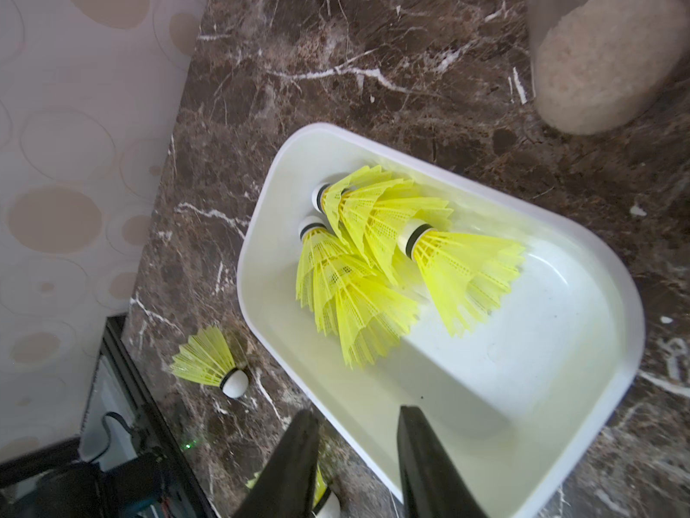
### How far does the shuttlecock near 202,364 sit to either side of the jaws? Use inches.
Approximately 6.9 in to the left.

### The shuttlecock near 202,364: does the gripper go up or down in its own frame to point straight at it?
The gripper should go down.

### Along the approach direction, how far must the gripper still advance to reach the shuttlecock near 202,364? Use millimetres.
173 mm in the pointing direction.

